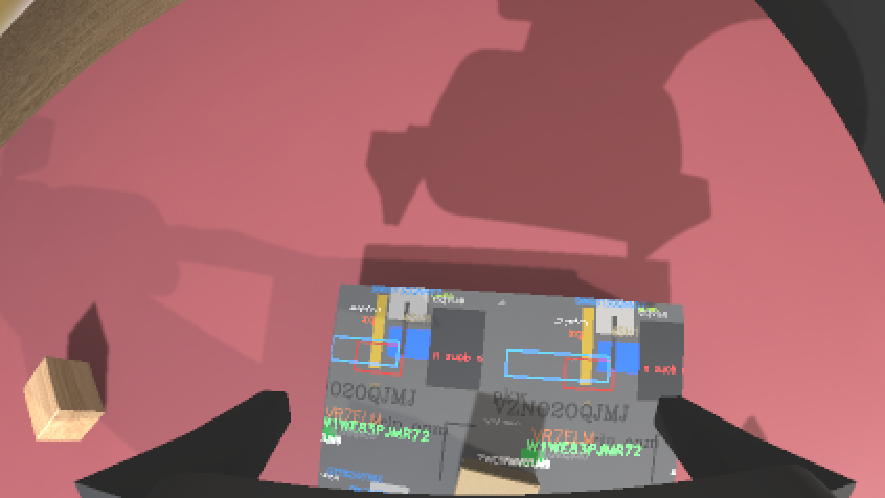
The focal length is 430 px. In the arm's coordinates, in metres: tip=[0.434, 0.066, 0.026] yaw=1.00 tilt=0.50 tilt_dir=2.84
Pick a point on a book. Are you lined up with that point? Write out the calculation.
Book: pixel (496, 390)
Going straight down, the gripper lands at: (486, 409)
Gap right in the picture ≈ 0.004 m
Gap up in the picture ≈ 0.007 m
Picture right, in the arm's axes = (cos(yaw), sin(yaw)) = (cos(1.00), sin(1.00)) = (0.540, 0.841)
Picture up, in the arm's axes = (-sin(yaw), cos(yaw)) = (-0.841, 0.540)
Move = gap right × picture right + gap up × picture up = 0.004 × (0.540, 0.841) + 0.007 × (-0.841, 0.540) = (-0.004, 0.007) m
Target = tip + move = (0.434, 0.066) + (-0.004, 0.007) = (0.430, 0.073) m
Length of the move = √((-0.004)² + 0.007²) = 0.008 m
Lined up (within 0.02 m)? 0.008 < 0.02, so yes
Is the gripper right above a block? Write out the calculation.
Block: pixel (63, 400)
Going straight down, the gripper lands at: (486, 409)
Gap right in the picture ≈ -0.230 m
Gap up in the picture ≈ -0.016 m (measured parallel to the ground, though from here the point appears above the landing spot)
Picture right, in the arm's axes = (cos(yaw), sin(yaw)) = (cos(1.00), sin(1.00)) = (0.540, 0.841)
Picture up, in the arm's axes = (-sin(yaw), cos(yaw)) = (-0.841, 0.540)
Move = gap right × picture right + gap up × picture up = -0.230 × (0.540, 0.841) + (-0.016) × (-0.841, 0.540) = (-0.111, -0.202) m
Target = tip + move = (0.434, 0.066) + (-0.111, -0.202) = (0.323, -0.136) m
Length of the move = √((-0.111)² + (-0.202)²) = 0.230 m
Lined up (within 0.02 m)? 0.230 ≥ 0.02, so no
